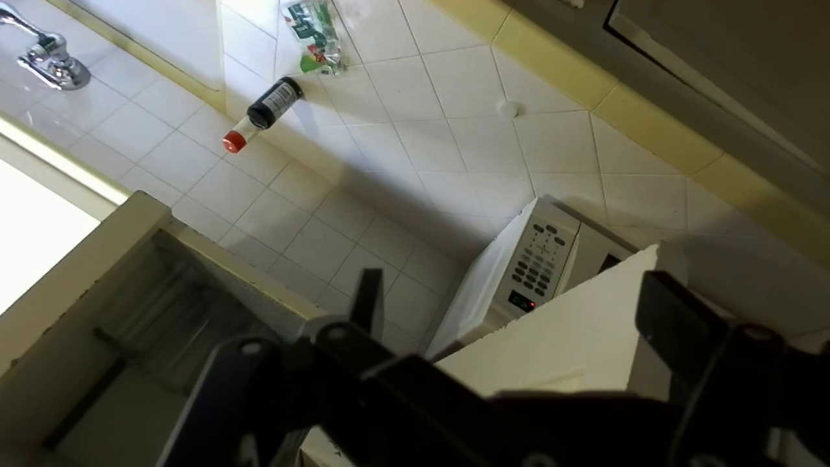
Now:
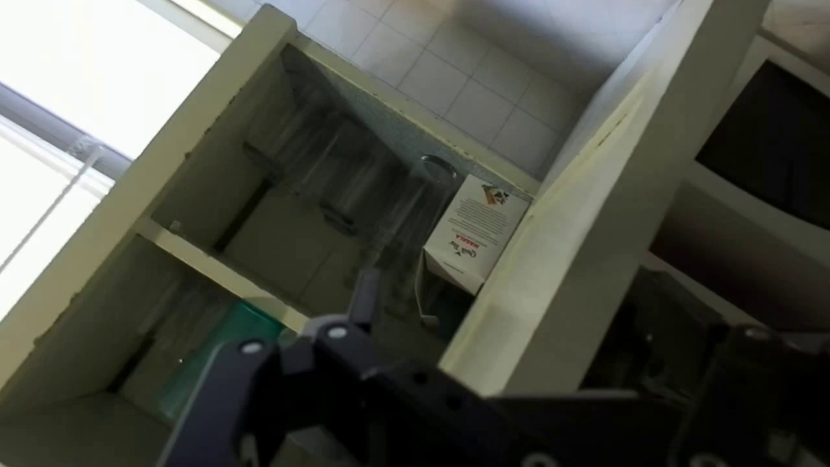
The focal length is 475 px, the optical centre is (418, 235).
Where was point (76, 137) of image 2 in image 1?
out of view
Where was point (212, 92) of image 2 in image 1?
[60, 286]
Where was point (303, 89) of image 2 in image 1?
[175, 267]
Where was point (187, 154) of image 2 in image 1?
[13, 361]
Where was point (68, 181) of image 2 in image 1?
out of view
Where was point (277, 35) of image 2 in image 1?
[149, 223]
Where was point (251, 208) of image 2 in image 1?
[100, 391]
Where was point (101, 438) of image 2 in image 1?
out of view
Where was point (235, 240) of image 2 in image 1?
[71, 434]
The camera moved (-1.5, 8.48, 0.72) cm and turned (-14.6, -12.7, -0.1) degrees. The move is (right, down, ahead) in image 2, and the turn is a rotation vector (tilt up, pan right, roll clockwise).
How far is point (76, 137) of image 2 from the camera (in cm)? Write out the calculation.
Match in image 1: out of view, so can't triangulate
Depth by eye: about 87.0 cm
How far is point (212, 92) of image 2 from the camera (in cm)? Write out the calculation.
Match in image 1: (60, 286)
Lens distortion: small
Without the rotation = (60, 286) rotated by (14.6, 12.7, 0.1) degrees = (202, 165)
Disparity in y = 165 - 92 = 73 px
Pixels from centre = 165 - 235 = -70 px
Depth = (focal length * move down - pixels from centre * move ahead) / disparity = (475 * 8.48 - (-70) * 0.72) / 73 = (4028 - (-50.4)) / 73 = 4078.4 / 73 = 55.9 cm
